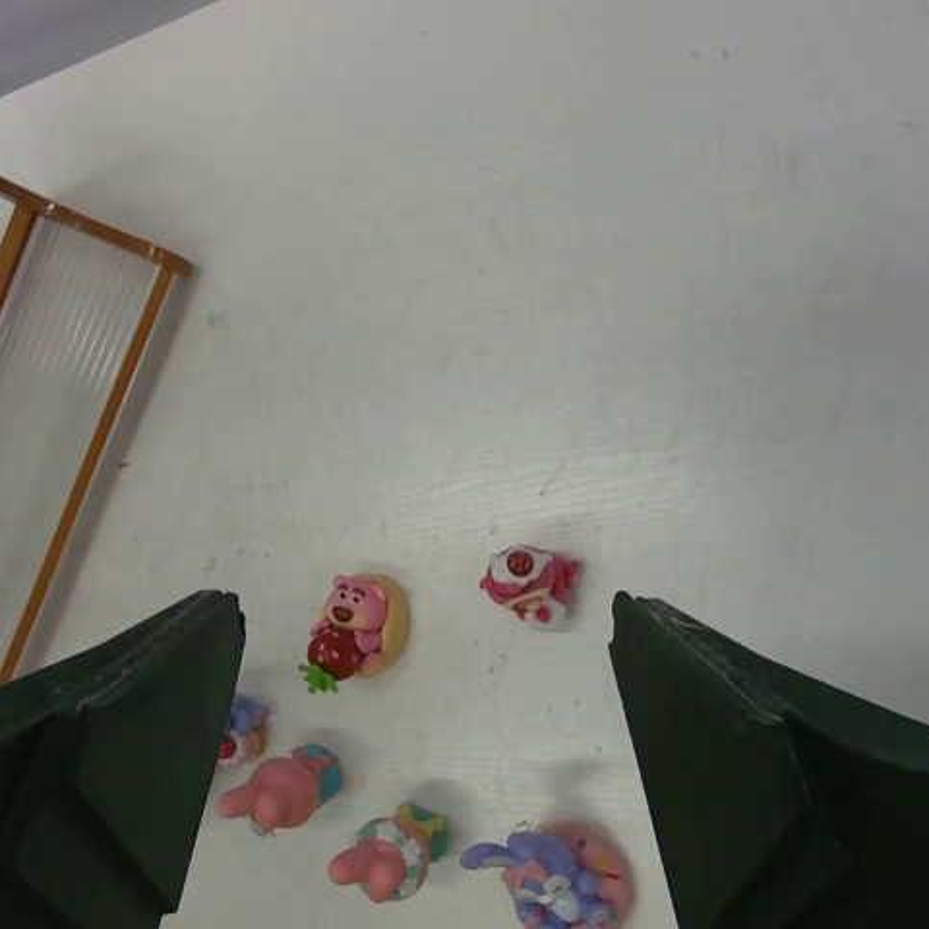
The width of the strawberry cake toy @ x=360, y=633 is 2.1 in.
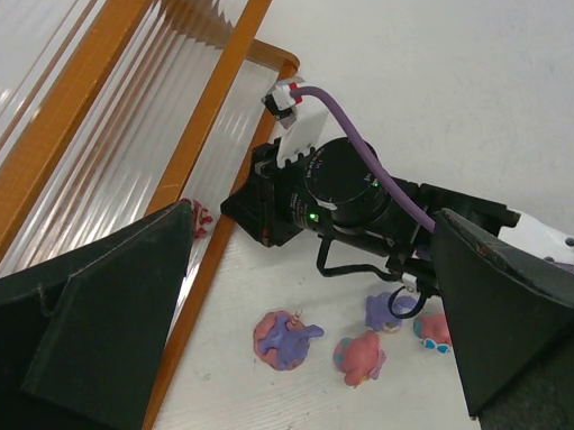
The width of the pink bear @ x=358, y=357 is 2.1 in.
